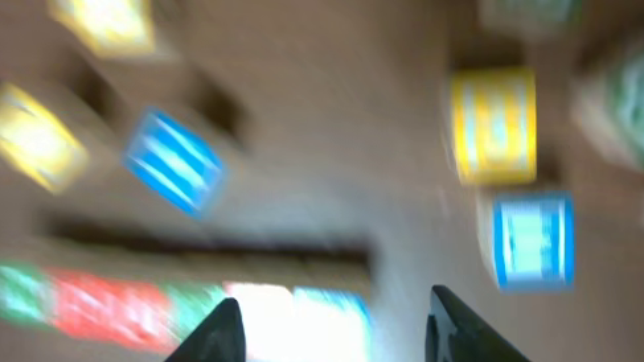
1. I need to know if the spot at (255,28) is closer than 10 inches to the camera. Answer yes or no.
yes
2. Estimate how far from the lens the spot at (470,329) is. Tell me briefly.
2.9 inches or so.
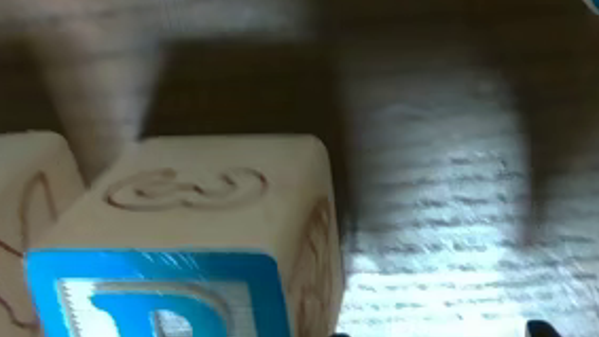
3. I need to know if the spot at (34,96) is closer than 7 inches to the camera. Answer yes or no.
yes
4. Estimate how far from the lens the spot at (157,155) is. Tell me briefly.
4.1 inches or so.
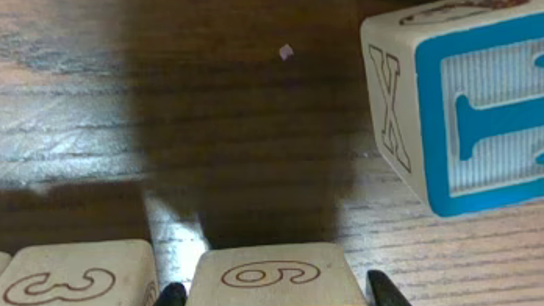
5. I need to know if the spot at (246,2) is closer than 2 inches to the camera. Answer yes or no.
no
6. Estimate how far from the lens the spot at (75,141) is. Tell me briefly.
4.1 inches or so.
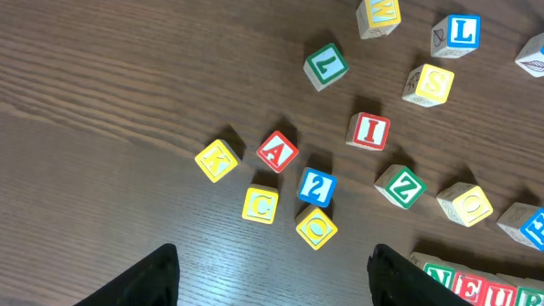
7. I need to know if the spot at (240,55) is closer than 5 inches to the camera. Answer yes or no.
no
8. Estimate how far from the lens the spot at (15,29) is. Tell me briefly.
12.1 inches or so.
